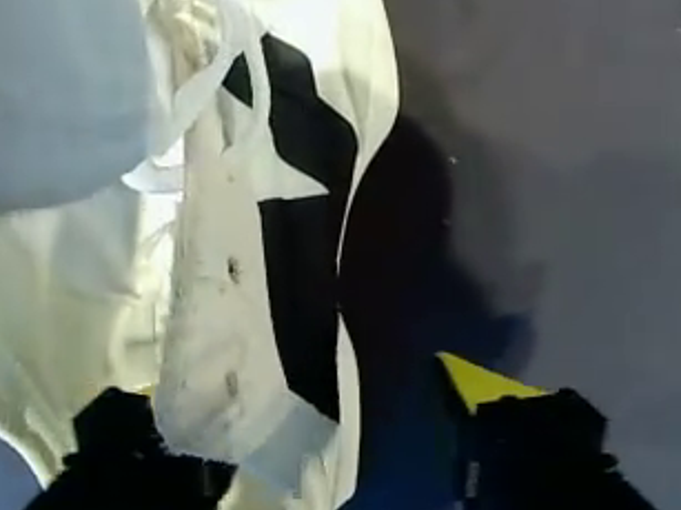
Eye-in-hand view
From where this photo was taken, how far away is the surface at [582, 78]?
15.0 centimetres
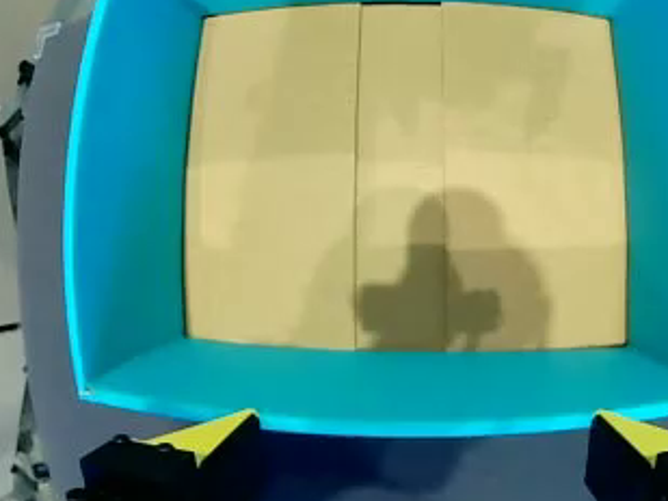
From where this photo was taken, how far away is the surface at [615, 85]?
30.2 centimetres
